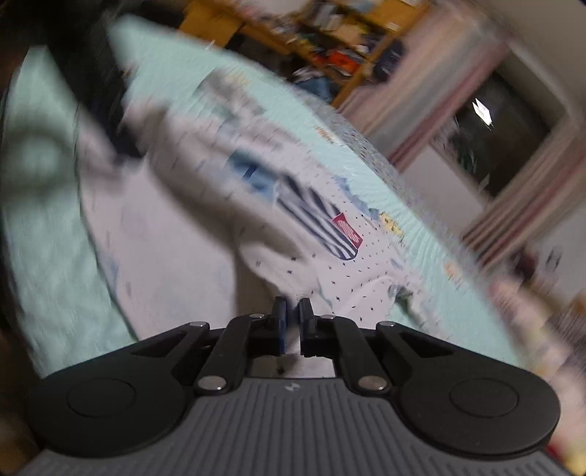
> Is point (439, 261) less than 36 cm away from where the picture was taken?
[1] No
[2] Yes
1
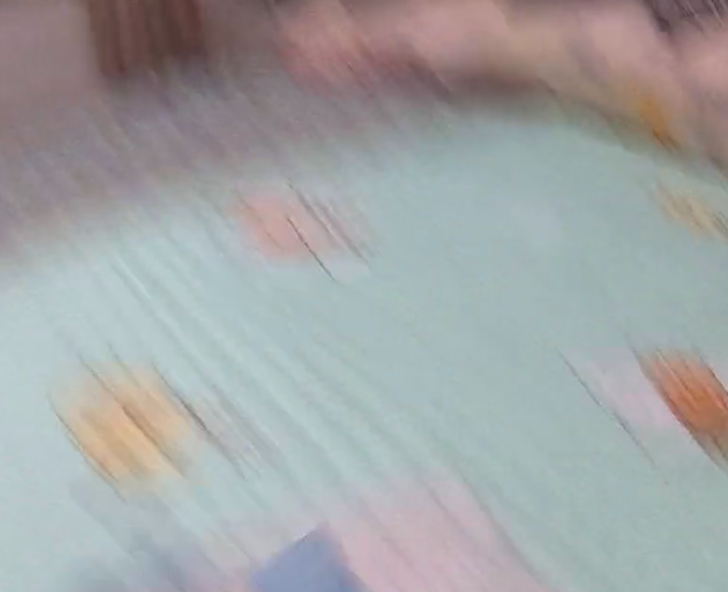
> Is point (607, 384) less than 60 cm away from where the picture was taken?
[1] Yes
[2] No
1
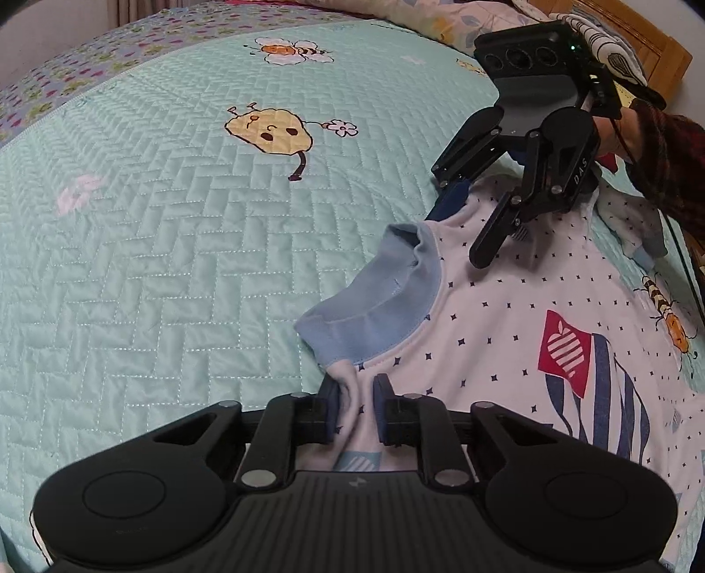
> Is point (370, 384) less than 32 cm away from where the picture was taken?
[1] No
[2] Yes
2
